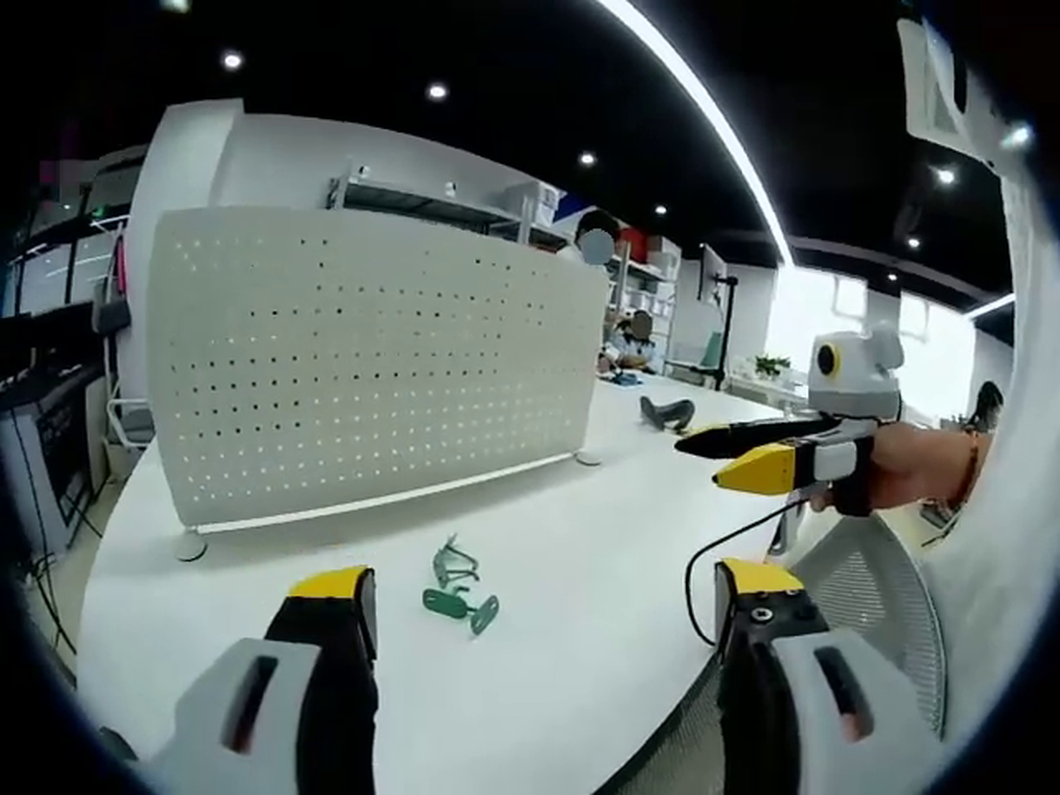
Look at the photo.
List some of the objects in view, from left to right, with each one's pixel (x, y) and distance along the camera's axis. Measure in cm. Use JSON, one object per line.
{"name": "white pegboard", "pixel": [300, 360], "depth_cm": 32.2}
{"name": "metal shelf", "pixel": [383, 197], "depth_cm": 198.4}
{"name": "green plastic clip", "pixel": [451, 605], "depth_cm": 27.7}
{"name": "metal shelf", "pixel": [542, 237], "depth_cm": 301.8}
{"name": "green chair", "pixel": [708, 366], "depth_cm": 207.6}
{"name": "green potted plant", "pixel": [766, 366], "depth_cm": 342.5}

